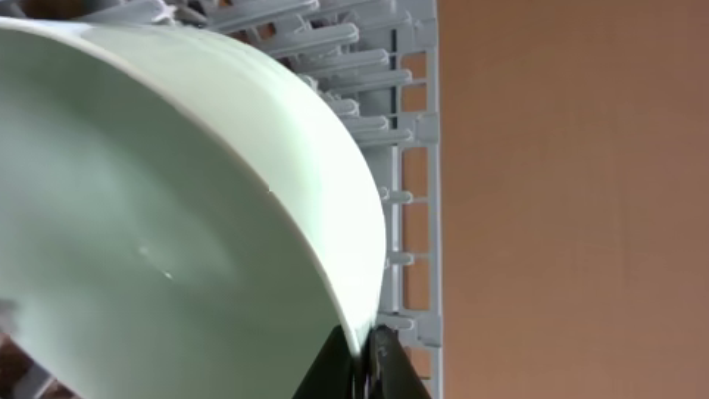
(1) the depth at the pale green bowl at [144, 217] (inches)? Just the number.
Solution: 6.1
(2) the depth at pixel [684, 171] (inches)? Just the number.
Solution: 20.5
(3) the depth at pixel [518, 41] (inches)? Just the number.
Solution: 23.3
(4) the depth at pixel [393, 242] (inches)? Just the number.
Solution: 18.0
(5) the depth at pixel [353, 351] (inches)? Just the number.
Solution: 3.2
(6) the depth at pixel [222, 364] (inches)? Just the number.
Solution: 6.2
